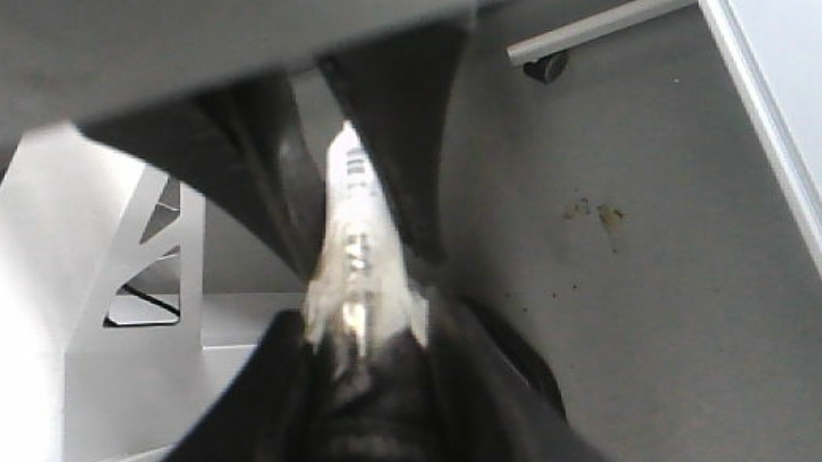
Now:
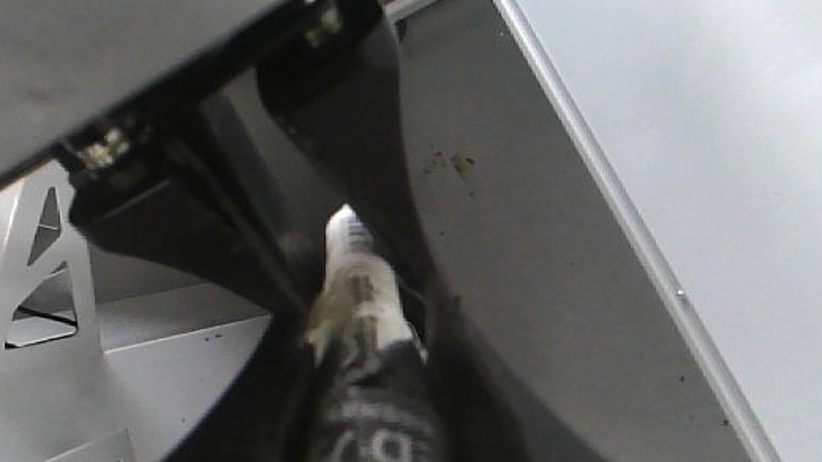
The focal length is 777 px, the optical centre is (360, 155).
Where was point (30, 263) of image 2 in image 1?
[143, 241]
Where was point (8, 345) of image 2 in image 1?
[107, 322]
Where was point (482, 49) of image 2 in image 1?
[651, 94]
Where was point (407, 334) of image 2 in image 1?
on the gripper
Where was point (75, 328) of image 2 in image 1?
[177, 316]
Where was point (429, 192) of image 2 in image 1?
[566, 239]
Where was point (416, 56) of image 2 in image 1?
[574, 90]
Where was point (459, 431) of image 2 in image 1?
on the gripper
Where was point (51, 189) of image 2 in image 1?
hidden
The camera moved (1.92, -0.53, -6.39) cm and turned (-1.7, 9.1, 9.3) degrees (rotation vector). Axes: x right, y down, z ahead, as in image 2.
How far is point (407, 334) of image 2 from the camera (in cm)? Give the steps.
Same point in image 1: it moves with the camera, so can't triangulate
Estimated depth ≈ 10.2 cm
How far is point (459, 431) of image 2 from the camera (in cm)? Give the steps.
Same point in image 1: it moves with the camera, so can't triangulate
Estimated depth ≈ 7.9 cm
